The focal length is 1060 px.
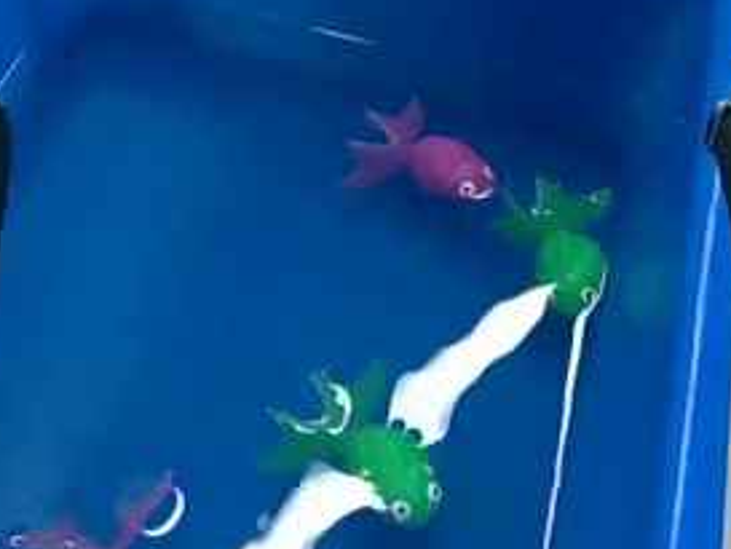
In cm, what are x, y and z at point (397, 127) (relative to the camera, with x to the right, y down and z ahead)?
(0.9, -4.1, 29.2)

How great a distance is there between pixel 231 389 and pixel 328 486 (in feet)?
0.105

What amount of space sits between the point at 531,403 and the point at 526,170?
7.0 centimetres

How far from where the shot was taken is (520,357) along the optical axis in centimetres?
25.2

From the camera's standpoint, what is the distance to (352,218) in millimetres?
276

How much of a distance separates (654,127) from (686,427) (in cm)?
11.1

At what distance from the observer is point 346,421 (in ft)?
0.779

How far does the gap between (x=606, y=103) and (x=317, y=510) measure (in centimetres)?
12.9

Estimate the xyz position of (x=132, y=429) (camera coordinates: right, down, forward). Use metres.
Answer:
(-0.052, 0.034, 0.235)

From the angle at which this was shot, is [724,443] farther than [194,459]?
No

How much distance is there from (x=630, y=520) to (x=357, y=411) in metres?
0.072

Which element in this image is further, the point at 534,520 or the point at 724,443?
the point at 534,520

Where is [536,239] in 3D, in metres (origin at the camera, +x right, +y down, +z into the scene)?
(0.044, -0.009, 0.274)

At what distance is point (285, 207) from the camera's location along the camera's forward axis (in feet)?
0.911

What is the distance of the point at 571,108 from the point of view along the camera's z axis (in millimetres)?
280

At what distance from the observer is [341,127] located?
29.5 cm

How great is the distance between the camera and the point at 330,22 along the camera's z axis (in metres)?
0.288

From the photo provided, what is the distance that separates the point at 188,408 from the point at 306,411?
0.026 m

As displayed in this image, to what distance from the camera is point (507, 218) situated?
0.911 ft

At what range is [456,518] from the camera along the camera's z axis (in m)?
0.228
